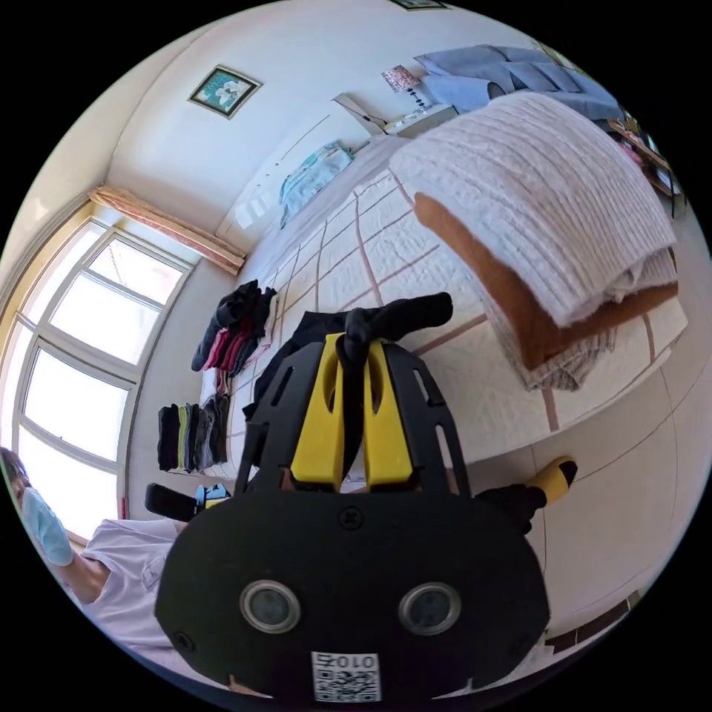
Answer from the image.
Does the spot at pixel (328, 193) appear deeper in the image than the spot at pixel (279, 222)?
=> No
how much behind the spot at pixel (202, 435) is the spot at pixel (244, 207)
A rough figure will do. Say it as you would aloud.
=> Eighty-five centimetres
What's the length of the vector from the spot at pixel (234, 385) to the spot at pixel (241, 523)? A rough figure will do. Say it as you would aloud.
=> One hundred two centimetres
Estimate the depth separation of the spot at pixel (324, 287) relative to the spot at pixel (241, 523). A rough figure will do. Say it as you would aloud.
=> Fifty-six centimetres
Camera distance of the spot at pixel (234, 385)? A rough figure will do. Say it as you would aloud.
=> Eighty-nine centimetres
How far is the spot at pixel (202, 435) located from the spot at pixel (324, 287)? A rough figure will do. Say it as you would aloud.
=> Ninety-six centimetres
